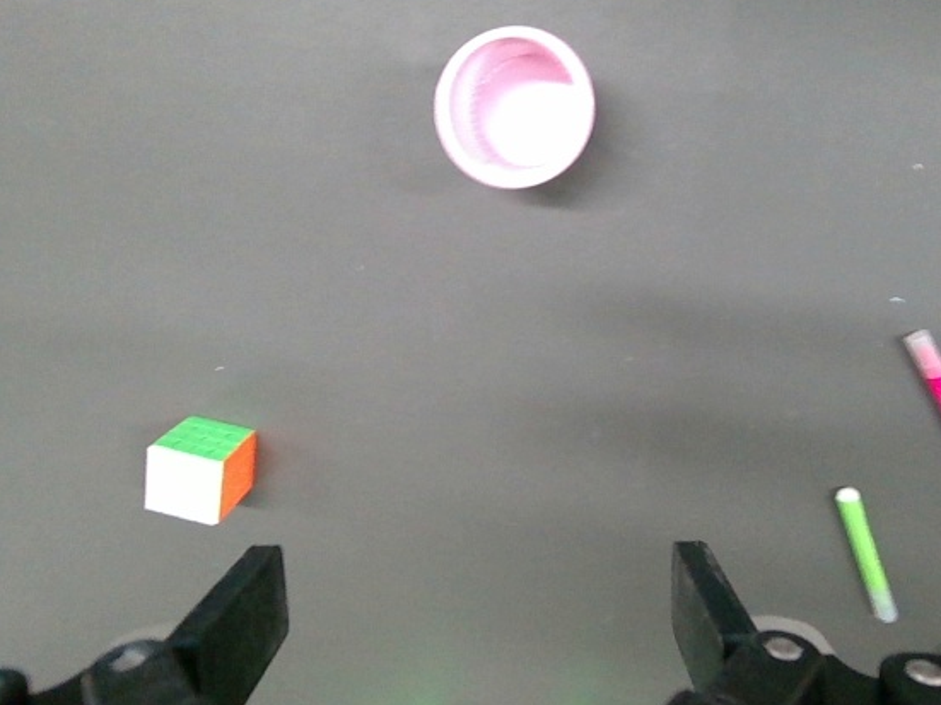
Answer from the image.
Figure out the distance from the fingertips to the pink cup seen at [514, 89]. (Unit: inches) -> 15.0 in
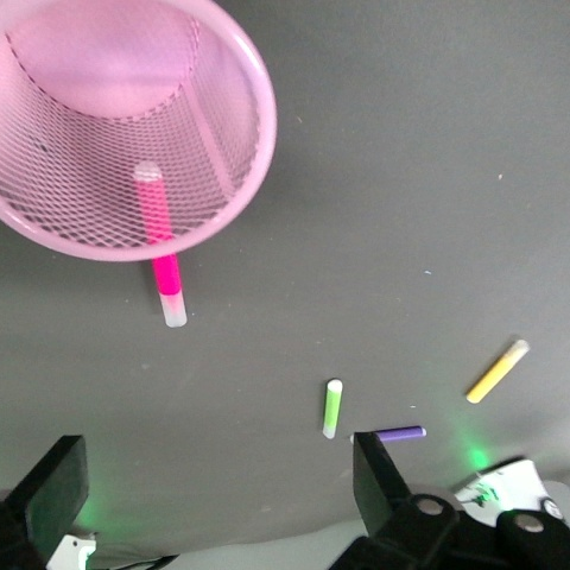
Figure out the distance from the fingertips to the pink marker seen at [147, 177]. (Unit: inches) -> 4.5 in
